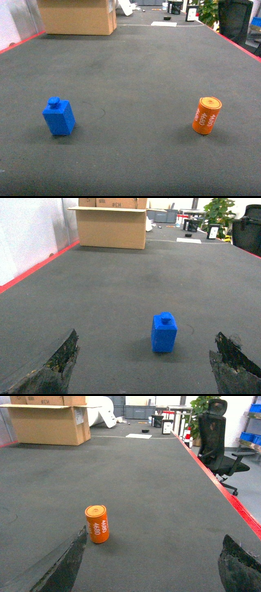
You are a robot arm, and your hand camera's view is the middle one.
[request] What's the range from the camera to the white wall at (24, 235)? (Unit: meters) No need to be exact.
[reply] roughly 0.74 meters
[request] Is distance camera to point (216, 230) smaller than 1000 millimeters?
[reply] no
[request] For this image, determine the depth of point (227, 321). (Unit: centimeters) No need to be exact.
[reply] roughly 48 centimeters
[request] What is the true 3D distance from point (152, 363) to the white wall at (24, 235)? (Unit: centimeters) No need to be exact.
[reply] roughly 79 centimeters
